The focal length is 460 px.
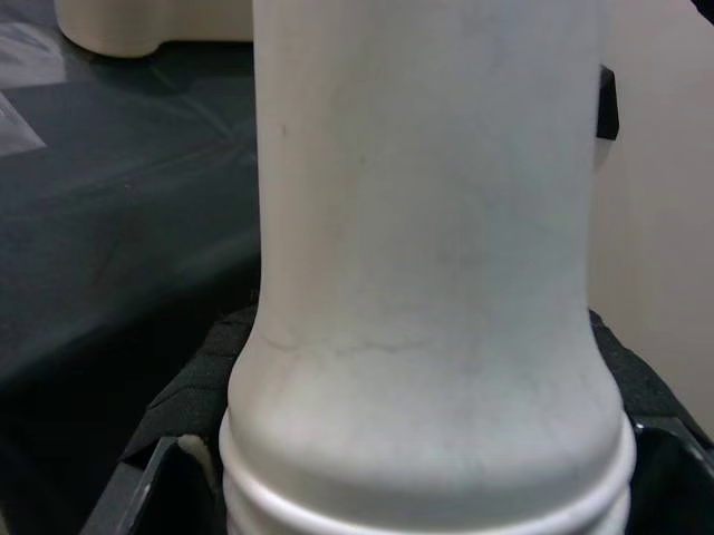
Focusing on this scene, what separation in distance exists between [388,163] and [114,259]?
146 mm

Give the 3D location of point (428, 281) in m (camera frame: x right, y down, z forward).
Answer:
(0.008, 0.002, 0.052)

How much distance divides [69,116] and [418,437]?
0.738 ft

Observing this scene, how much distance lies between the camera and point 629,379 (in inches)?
2.63

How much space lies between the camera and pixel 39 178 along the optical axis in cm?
17.7

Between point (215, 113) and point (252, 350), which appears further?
point (215, 113)

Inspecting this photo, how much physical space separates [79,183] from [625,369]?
0.197m

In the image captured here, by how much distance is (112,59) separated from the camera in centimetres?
24.6

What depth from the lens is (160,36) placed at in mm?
264

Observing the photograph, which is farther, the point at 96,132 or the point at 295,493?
the point at 96,132

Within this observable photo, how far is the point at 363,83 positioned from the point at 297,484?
0.153 ft

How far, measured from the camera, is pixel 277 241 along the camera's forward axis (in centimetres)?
5.8

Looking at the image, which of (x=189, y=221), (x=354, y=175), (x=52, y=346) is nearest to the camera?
(x=354, y=175)

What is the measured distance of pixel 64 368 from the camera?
13.6 cm

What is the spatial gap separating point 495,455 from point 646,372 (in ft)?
0.105

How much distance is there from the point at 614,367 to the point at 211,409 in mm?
60

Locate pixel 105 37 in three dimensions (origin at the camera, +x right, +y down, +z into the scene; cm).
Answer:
(-13.4, -12.1, 23.7)

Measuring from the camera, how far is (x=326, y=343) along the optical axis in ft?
0.182

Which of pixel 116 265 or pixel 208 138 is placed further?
pixel 208 138

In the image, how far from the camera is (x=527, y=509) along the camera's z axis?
5.3 cm

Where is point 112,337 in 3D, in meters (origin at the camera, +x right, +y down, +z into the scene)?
(-0.080, 0.022, 0.147)

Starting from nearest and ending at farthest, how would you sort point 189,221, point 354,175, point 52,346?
point 354,175
point 52,346
point 189,221

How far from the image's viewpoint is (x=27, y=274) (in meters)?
0.148
